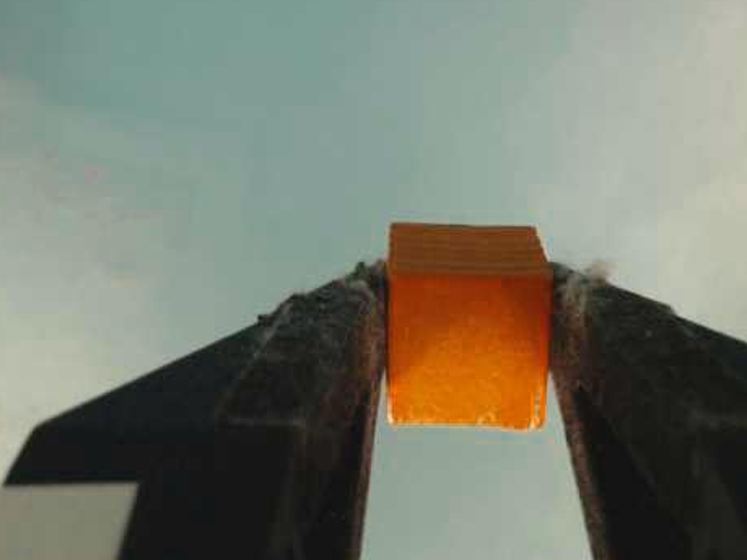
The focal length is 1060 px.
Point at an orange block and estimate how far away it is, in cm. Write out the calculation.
Pixel: (467, 341)
Edges: (465, 425), (472, 227)
Apparent span = √((472 - 465)² + (425 - 227)²) = 198 px
True span ≈ 2.9 cm
Depth = focal length × true span / apparent span = 1060 × 2.9 / 198 = 15.5 cm
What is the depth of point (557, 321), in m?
0.143
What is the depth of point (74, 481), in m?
0.080
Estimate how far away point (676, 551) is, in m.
0.112
